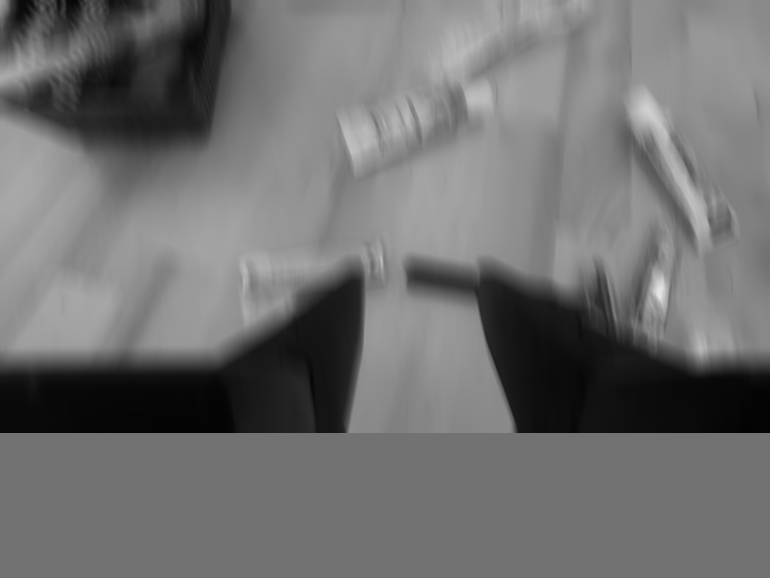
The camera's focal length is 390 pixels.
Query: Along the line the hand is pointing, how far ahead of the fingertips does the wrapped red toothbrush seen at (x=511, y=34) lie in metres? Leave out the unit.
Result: 0.225
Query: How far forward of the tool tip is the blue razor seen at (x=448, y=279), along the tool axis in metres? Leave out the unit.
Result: 0.097
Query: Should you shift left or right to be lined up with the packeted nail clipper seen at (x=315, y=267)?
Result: left
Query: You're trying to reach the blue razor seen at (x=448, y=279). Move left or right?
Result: right
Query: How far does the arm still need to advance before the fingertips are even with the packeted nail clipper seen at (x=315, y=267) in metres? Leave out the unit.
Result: 0.094
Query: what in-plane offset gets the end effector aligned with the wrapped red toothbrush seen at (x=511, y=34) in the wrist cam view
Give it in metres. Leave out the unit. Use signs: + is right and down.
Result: [0.082, -0.087]
